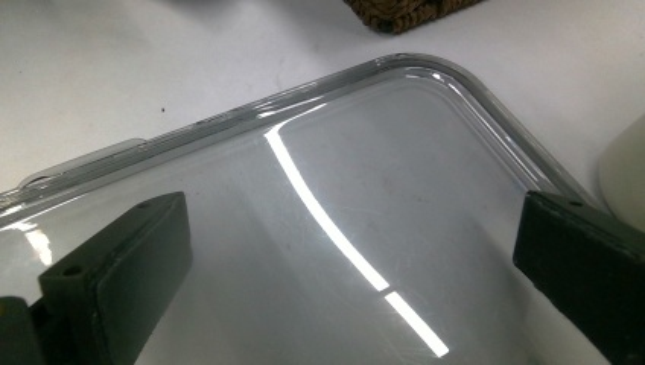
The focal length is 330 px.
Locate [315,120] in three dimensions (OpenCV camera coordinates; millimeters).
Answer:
(-2, -23, 127)

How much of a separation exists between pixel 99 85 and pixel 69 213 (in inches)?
2.32

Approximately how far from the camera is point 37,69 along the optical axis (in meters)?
0.143

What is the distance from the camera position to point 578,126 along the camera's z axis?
0.410 feet

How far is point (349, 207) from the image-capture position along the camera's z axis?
11.0 centimetres

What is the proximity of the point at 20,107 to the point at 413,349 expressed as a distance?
17.1cm

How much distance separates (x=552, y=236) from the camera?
0.072 meters

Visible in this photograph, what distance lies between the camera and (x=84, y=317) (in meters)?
0.050

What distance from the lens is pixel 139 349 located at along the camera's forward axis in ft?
0.208

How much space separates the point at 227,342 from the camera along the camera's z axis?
0.091m

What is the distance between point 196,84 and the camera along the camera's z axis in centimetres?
13.7

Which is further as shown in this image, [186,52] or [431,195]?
[186,52]

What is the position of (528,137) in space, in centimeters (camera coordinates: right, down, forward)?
(7.6, -1.6, 12.1)

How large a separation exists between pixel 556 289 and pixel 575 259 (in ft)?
0.033

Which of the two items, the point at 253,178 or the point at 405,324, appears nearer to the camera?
the point at 405,324

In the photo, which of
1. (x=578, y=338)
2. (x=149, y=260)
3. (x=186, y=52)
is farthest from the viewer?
(x=186, y=52)

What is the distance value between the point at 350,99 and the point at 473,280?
0.078 m
